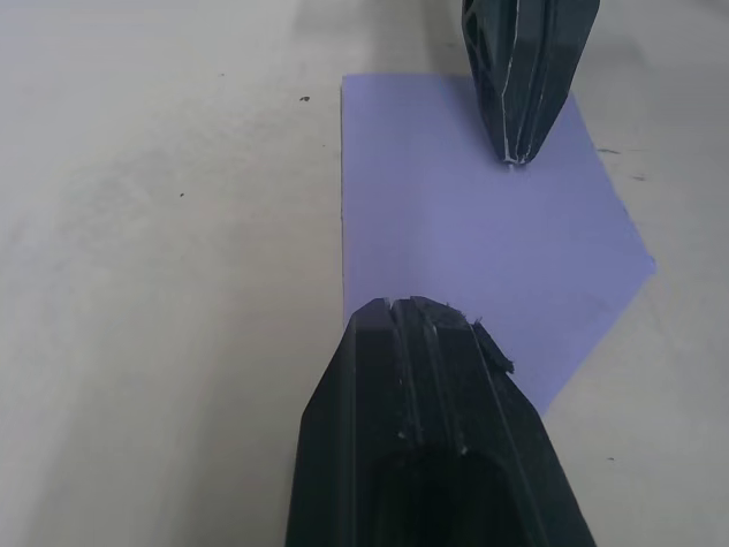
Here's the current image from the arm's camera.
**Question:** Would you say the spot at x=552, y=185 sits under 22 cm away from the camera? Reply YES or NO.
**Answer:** YES

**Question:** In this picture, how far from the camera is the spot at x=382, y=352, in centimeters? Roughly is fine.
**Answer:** The camera is 7 cm from the spot at x=382, y=352.

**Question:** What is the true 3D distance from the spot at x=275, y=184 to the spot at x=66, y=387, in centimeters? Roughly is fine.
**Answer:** About 7 cm, straight-line.

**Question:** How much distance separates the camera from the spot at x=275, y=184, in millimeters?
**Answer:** Its depth is about 119 mm.

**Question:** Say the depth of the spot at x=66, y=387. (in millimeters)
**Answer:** Approximately 94 mm.

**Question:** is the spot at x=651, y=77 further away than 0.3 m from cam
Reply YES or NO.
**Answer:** NO

